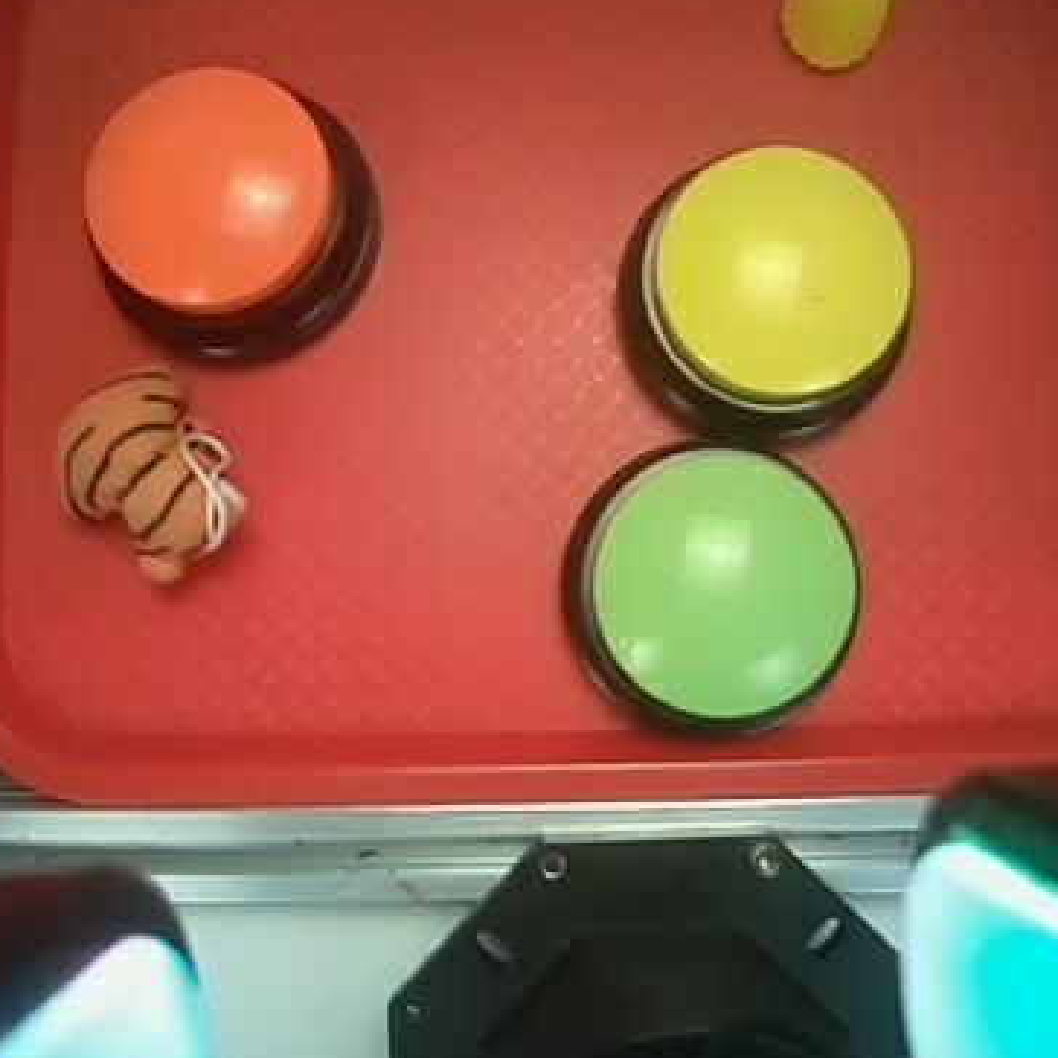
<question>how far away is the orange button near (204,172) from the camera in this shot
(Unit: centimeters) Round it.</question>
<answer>26</answer>
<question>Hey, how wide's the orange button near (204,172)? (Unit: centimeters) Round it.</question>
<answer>7</answer>
